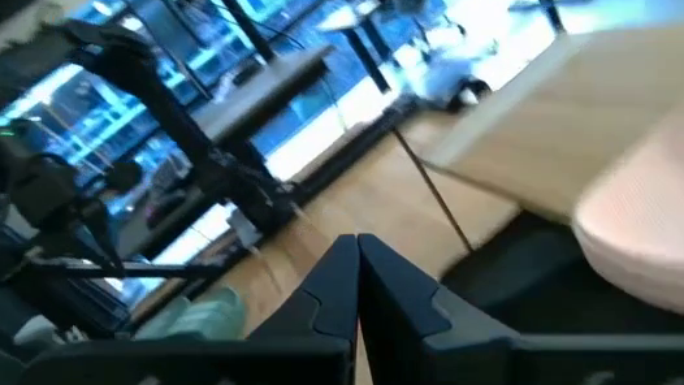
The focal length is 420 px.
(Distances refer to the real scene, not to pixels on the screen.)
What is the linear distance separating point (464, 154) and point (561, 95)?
84 millimetres

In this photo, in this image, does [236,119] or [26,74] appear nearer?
[26,74]

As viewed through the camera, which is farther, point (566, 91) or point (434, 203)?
point (434, 203)

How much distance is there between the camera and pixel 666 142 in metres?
0.212

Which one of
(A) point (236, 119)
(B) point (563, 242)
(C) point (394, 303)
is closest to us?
(C) point (394, 303)

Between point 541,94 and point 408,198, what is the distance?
0.972ft

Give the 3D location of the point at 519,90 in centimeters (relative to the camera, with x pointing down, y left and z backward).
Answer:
(-8.9, -15.4, -37.2)

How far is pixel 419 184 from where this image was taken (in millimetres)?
637

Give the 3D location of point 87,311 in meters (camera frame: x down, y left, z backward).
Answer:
(0.208, 0.445, -0.719)

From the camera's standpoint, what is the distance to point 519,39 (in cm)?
302.0

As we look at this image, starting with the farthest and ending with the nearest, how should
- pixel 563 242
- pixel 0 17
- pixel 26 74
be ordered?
1. pixel 0 17
2. pixel 26 74
3. pixel 563 242

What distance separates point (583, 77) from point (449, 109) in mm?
427

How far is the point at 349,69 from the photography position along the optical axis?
11.397 feet

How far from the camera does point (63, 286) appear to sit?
693 millimetres

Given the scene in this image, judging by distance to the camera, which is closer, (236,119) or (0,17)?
(236,119)

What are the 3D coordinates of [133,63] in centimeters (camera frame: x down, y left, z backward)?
(-20.0, 32.3, -63.1)

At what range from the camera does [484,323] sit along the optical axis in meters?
0.065

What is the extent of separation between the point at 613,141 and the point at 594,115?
0.110 ft

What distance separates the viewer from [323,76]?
1123 millimetres

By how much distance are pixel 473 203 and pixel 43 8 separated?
10.969 ft

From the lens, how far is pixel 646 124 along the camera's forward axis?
0.857 ft

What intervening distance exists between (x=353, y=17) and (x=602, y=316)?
2370mm

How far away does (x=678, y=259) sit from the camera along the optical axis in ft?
0.530
